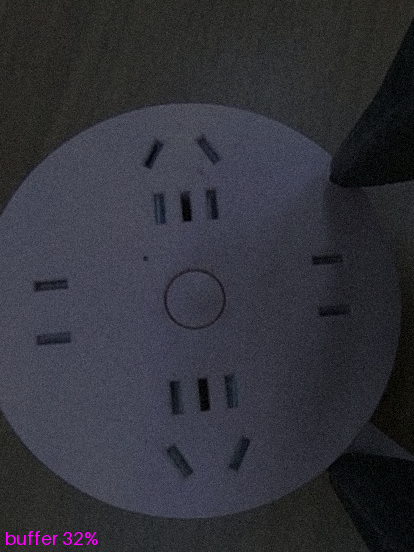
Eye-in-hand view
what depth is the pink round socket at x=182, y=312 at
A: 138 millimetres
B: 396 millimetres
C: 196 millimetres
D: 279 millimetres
A
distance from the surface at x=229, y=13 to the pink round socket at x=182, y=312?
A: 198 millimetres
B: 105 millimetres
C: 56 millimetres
B
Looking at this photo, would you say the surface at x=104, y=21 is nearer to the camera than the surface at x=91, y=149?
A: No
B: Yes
A
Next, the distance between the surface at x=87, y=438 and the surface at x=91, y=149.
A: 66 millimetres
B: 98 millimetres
A
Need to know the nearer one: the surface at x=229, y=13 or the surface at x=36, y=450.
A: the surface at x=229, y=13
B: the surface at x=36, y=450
B
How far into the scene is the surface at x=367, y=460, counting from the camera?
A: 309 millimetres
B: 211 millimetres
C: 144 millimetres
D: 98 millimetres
C
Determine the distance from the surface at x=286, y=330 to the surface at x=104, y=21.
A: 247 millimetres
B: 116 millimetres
B
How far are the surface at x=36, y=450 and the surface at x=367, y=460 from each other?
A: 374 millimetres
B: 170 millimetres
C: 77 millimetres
C
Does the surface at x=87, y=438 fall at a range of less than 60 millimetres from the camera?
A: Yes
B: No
B
